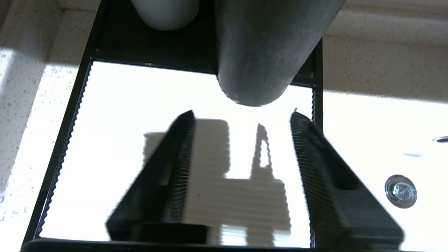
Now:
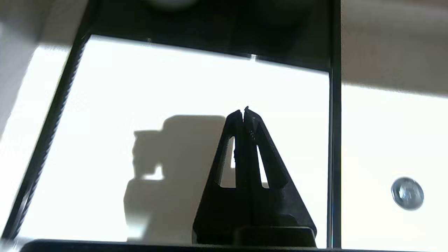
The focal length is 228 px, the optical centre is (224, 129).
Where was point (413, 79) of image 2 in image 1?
[398, 84]
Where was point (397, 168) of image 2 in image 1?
[390, 167]
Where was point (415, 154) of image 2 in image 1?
[407, 153]
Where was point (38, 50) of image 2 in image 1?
[46, 70]
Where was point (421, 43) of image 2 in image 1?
[405, 49]
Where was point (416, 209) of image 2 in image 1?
[410, 207]
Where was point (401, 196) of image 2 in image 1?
[395, 193]
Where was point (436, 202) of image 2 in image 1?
[429, 199]
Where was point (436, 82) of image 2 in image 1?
[421, 86]
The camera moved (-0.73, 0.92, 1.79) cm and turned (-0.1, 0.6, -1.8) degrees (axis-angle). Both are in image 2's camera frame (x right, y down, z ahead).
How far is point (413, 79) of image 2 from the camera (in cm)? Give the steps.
Same point in image 1: (398, 84)
Lens distortion: small
Without the rotation = (398, 84) rotated by (0.1, -0.6, 1.8) degrees = (396, 89)
Disparity in x = 396 - 413 = -17 px
Pixels from centre = 396 - 224 = 172 px
Depth = (focal length · move right - pixels from centre · move ahead) / disparity = (228 · (-0.73) - 172 · 1.79) / (-17) = (-166.44 - 307.88) / (-17) = -474.32 / (-17) = 27.9 cm
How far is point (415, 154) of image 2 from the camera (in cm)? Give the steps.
Same point in image 1: (407, 153)
Lens distortion: small
Without the rotation = (407, 153) rotated by (0.1, -0.6, 1.8) degrees = (402, 158)
Disparity in x = 402 - 415 = -13 px
Pixels from centre = 402 - 224 = 178 px
Depth = (focal length · move right - pixels from centre · move ahead) / disparity = (228 · (-0.73) - 178 · 1.79) / (-13) = (-166.44 - 318.62) / (-13) = -485.06 / (-13) = 37.3 cm
